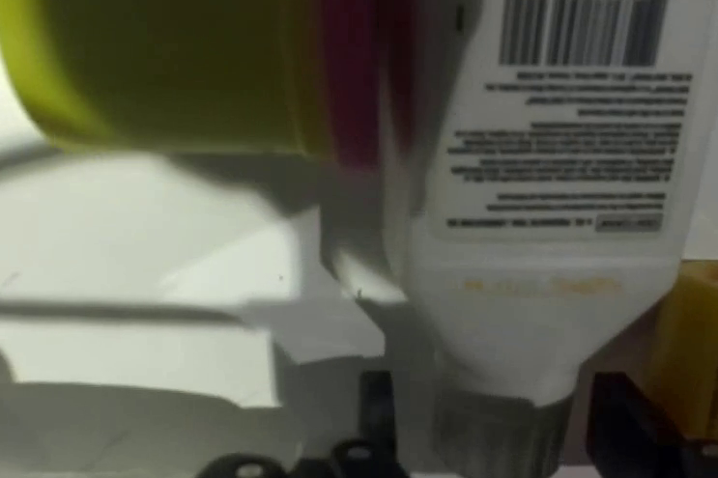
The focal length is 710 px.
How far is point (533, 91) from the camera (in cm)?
10.5
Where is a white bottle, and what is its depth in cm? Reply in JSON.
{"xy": [554, 70], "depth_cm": 10.3}
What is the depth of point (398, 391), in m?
0.185
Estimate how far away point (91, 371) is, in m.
0.172
